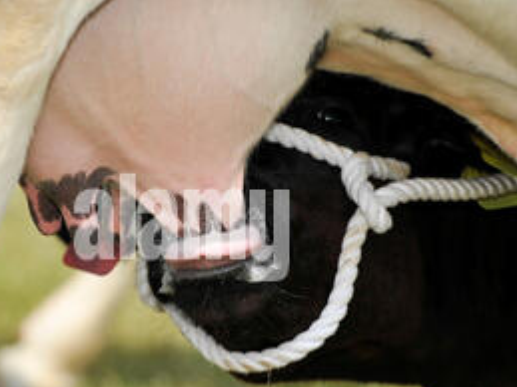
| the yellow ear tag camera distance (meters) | 1.59 |
